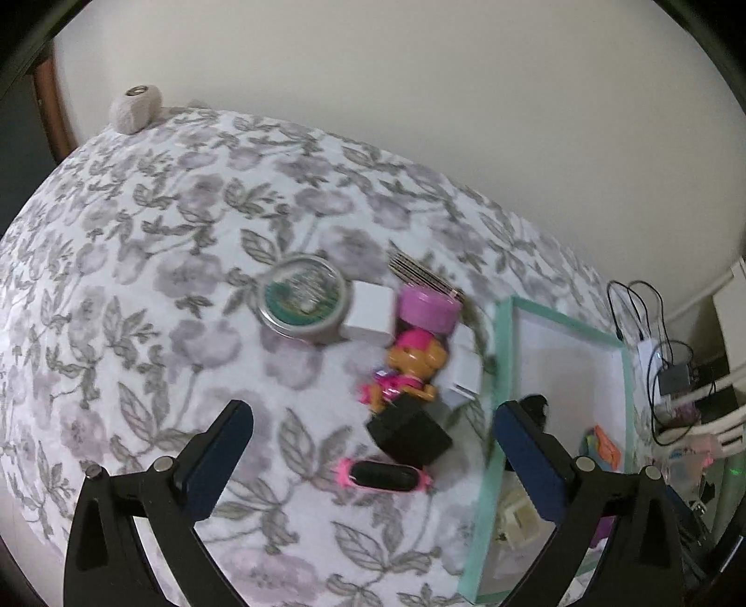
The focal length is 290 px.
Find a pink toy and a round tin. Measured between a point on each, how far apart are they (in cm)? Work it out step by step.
Pink toy: at (431, 310), depth: about 22.1 cm
Round tin: at (304, 293), depth: about 21.5 cm
Difference in the image plane: about 9.9 cm
Depth difference = 22.1 - 21.5 = 0.6 cm
Total distance = sqrt(difference in the image plane^2 + depth difference^2) = sqrt(9.9^2 + 0.6^2) = 9.9 cm
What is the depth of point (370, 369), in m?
0.232
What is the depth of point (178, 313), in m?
0.214
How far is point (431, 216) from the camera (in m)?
0.322
